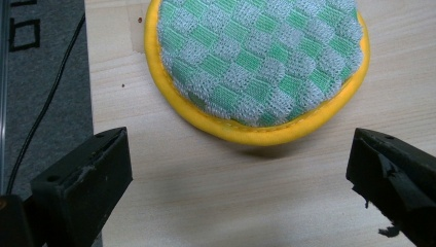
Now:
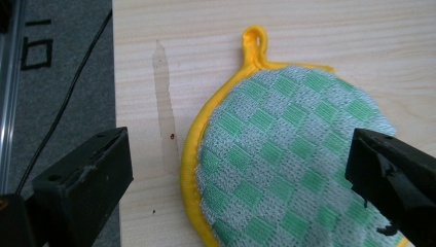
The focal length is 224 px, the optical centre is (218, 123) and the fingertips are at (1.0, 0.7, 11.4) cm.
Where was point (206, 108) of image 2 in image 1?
out of view
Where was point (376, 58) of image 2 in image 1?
out of view
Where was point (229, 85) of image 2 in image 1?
out of view
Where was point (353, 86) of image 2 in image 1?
out of view
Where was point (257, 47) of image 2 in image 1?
out of view
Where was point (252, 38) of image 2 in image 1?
out of view
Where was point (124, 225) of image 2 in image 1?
[95, 98]
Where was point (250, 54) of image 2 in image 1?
out of view
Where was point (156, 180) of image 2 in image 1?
[125, 59]
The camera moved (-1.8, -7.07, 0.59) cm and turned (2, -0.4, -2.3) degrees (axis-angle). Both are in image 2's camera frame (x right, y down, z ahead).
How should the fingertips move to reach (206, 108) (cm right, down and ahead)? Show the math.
Match in image 1: out of view, so can't triangulate
Depth ~ 12.4 cm
Right of the camera = (x - centre x) * depth / focal length = (206 - 218) * 12.4 / 224 = -0.7 cm
Down from the camera = (y - centre y) * depth / focal length = (108 - 123) * 12.4 / 224 = -0.8 cm
From the fingertips = (right, down, depth) - fingertips = (-0.7, -0.8, 12.4) - (1.0, 0.7, 11.4) = (-1.7, -1.5, 1.0) cm
Between the fingers? maybe
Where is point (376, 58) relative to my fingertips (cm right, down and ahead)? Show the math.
Match in image 1: out of view, so can't triangulate
Depth ~ 15.2 cm
Right of the camera ~ 10.9 cm
Down from the camera ~ -4.5 cm
From the fingertips = (right, down, depth) - fingertips = (10.9, -4.5, 15.2) - (1.0, 0.7, 11.4) = (9.9, -5.2, 3.8) cm
Between the fingers? no
